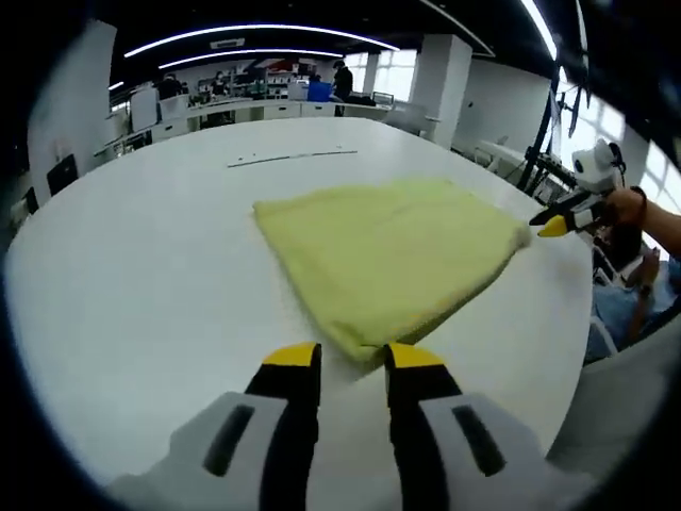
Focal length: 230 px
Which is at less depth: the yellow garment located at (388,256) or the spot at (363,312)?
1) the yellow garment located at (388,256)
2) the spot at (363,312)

2

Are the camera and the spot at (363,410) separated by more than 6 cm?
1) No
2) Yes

2

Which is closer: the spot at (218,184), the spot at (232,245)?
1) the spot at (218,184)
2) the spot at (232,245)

2

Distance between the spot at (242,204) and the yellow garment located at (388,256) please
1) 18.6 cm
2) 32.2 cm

1

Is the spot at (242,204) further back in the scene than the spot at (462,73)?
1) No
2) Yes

1

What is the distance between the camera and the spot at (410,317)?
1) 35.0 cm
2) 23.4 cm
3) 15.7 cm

3

